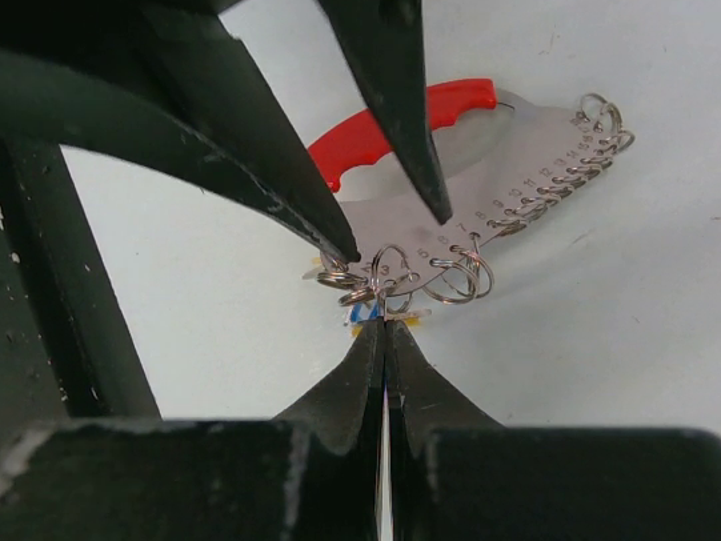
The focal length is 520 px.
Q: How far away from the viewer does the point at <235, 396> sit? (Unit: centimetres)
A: about 25.8 centimetres
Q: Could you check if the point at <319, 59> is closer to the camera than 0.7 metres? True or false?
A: true
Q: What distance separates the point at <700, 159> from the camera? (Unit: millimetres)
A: about 239 millimetres
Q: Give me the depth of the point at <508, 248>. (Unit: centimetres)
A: about 24.7 centimetres
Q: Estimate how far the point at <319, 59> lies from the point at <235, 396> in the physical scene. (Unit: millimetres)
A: about 175 millimetres
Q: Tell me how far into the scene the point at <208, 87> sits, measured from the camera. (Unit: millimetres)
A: about 115 millimetres
